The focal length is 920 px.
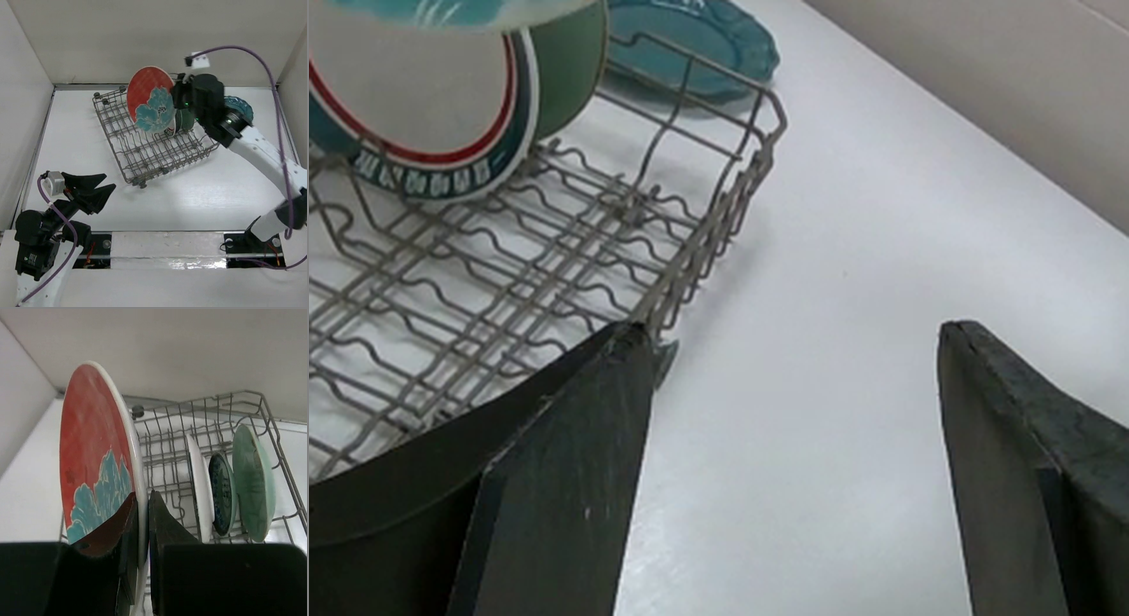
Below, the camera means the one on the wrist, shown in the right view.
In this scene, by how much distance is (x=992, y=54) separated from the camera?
91.1cm

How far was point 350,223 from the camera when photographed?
0.577m

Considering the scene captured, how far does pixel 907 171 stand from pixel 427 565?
2.534 feet

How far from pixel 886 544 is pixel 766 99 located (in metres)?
0.446

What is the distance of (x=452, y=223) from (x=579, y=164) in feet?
0.368

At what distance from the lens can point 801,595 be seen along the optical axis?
19.07 inches

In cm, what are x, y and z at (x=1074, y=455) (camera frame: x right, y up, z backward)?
(3.4, -1.4, -8.6)

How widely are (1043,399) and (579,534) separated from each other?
57mm

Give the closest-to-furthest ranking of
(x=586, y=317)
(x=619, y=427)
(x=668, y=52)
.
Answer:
1. (x=619, y=427)
2. (x=586, y=317)
3. (x=668, y=52)

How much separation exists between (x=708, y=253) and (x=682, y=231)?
2.19 inches

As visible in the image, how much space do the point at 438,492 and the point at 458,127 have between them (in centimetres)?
51.5

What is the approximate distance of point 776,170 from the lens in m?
0.752

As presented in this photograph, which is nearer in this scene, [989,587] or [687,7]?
[989,587]

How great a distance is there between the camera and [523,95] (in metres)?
0.535

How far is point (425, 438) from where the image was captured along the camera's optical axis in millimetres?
102

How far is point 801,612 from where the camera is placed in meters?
0.478

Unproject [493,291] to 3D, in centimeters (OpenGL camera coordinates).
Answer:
(-13.4, 1.1, -56.9)

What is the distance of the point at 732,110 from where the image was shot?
78.6 cm

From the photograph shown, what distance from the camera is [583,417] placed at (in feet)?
0.376

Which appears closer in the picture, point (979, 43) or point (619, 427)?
point (619, 427)

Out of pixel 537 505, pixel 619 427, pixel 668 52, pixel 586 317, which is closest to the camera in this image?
pixel 537 505

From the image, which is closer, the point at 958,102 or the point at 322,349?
the point at 322,349

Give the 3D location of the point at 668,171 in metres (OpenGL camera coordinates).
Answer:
(-0.037, 0.104, -0.701)
